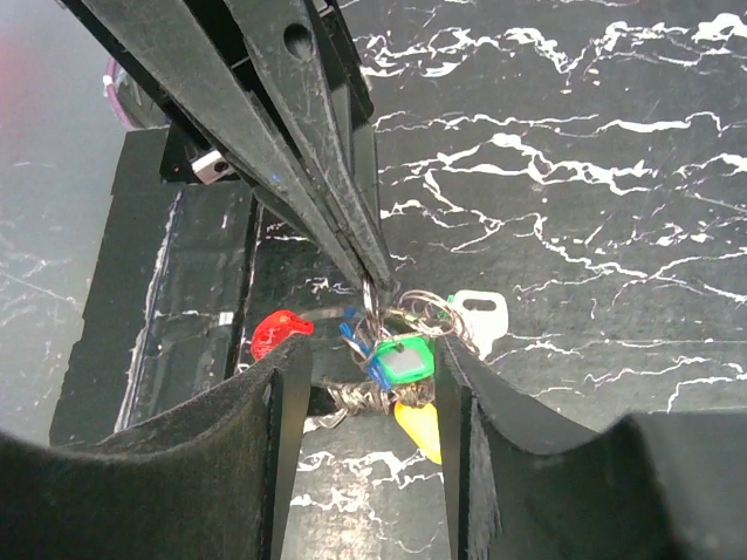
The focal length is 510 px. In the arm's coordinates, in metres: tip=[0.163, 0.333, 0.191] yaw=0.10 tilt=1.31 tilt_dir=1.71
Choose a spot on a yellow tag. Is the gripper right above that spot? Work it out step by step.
Yellow tag: at (418, 418)
Where the gripper would land: (420, 431)
Gap right in the image ≈ 0.000 m
Gap up in the image ≈ 0.006 m
Image right, in the arm's axes = (cos(yaw), sin(yaw)) = (cos(0.10), sin(0.10)) = (0.995, 0.100)
Image up, in the arm's axes = (-sin(yaw), cos(yaw)) = (-0.100, 0.995)
Move = gap right × image right + gap up × image up = 0.000 × (0.995, 0.100) + 0.006 × (-0.100, 0.995) = (-0.001, 0.006) m
New position = tip + move = (0.163, 0.333) + (-0.001, 0.006) = (0.162, 0.339) m
Distance to move = √((-0.001)² + 0.006²) = 0.006 m
Lined up (within 0.02 m)? 0.006 < 0.02, so yes
